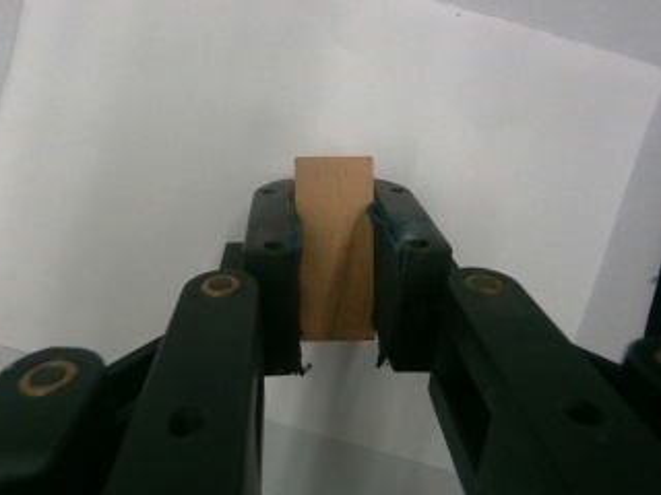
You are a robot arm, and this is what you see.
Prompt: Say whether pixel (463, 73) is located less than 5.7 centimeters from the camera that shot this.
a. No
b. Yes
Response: a

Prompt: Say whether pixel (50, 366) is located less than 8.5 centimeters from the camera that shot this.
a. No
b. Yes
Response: b

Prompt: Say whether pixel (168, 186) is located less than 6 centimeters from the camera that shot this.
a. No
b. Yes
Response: a

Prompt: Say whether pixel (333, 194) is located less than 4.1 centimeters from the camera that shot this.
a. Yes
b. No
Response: b

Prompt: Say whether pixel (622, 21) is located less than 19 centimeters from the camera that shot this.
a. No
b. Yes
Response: b

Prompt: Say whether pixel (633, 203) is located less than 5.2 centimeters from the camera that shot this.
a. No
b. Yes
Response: a

